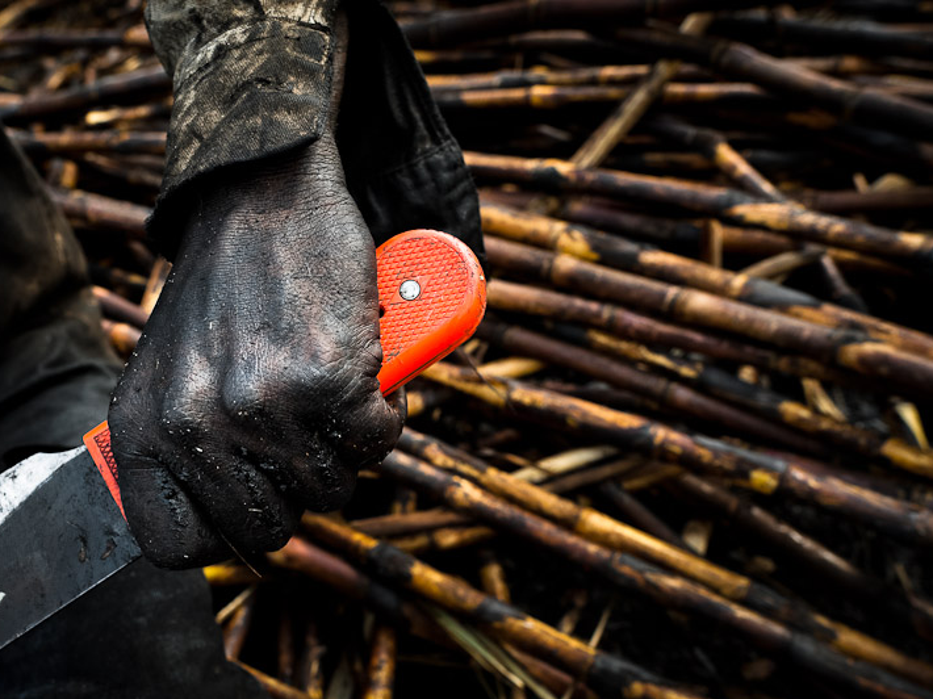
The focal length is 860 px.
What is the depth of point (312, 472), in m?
0.258
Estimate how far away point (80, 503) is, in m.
0.289
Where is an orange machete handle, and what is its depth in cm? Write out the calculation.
Location: (408, 317)
Edge pixels: (100, 471), (478, 270)
Size in pixels = sqrt((478 - 100)**2 + (471 - 270)**2) = 428 px
Physical size ~ 13.5 cm
Depth = focal length * physical size / size in pixels = 860 * 13.5 / 428 = 27.1 cm
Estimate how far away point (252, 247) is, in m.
0.266
